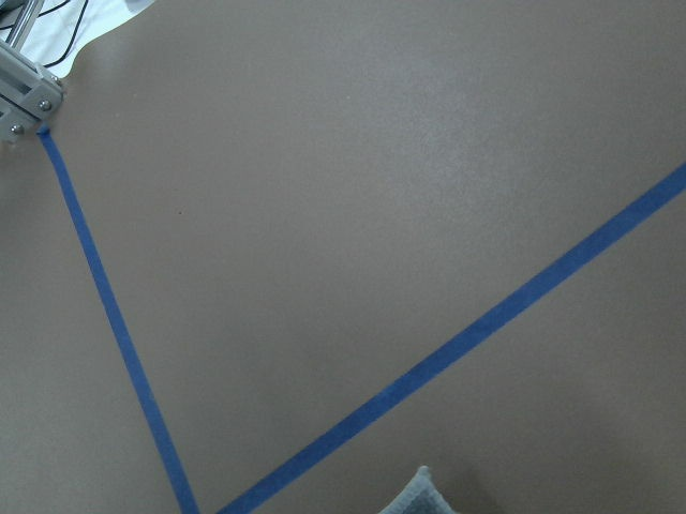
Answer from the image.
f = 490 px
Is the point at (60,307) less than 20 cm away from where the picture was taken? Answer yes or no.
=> No.
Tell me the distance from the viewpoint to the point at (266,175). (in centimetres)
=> It's 33.3 cm away.
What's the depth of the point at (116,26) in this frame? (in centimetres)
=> Roughly 44.5 cm.
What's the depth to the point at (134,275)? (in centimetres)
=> It's roughly 34.0 cm from the lens.
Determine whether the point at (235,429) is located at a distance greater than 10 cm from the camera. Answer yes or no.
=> Yes.
